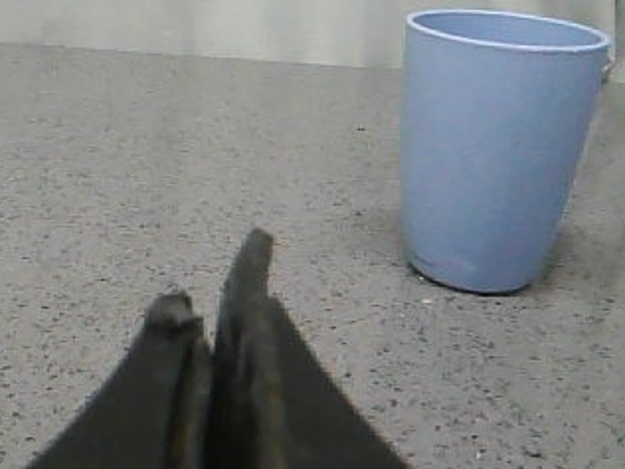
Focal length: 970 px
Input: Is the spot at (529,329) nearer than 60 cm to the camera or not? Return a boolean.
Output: true
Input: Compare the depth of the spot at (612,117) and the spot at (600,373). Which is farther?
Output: spot at (612,117)
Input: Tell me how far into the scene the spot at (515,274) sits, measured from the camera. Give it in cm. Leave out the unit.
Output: 40.5
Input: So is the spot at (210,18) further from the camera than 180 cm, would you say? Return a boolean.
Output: false
